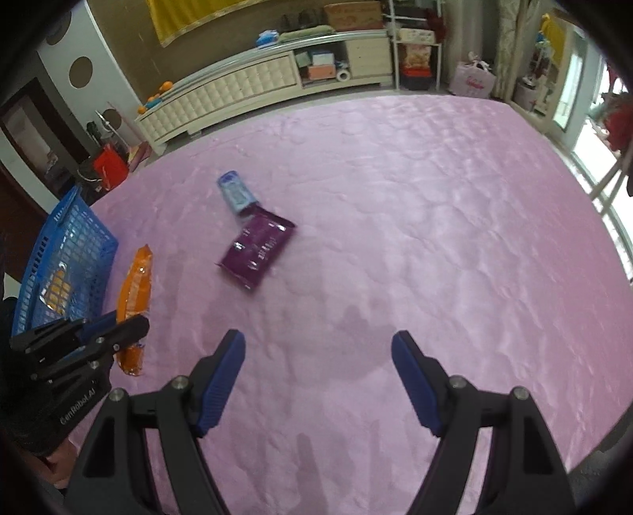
The camera sees the surface at (213, 103) at a depth of 1.099 meters.
From the camera's viewpoint, the closer of the surface at (409, 77) and the surface at (141, 273) is the surface at (141, 273).
Comparing the surface at (335, 111) with the surface at (359, 426), the object at greater depth is the surface at (335, 111).
